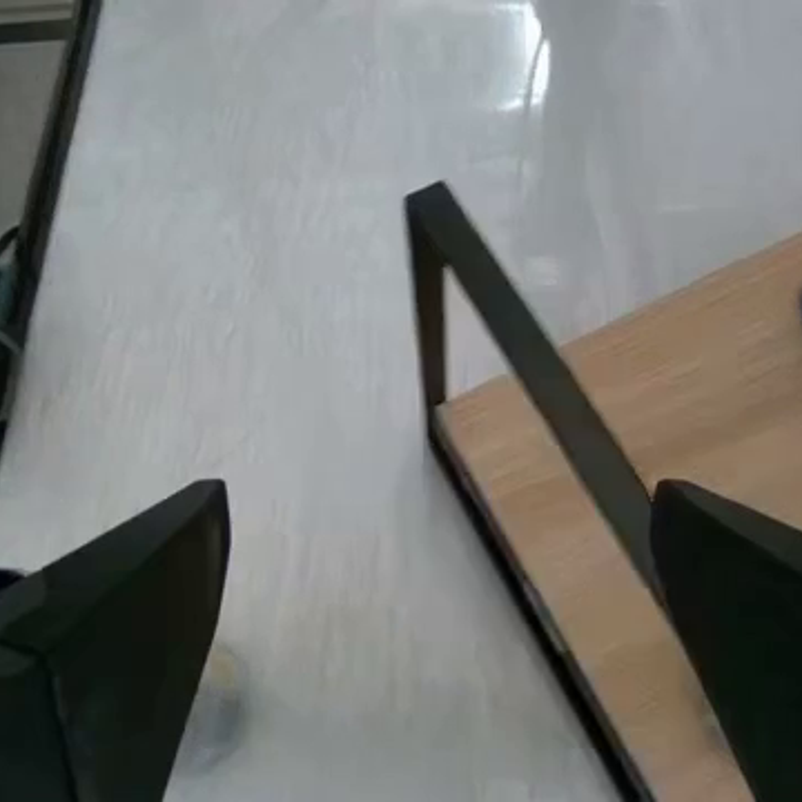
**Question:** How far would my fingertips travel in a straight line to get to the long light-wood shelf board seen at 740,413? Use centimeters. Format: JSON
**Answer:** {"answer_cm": 21.9}

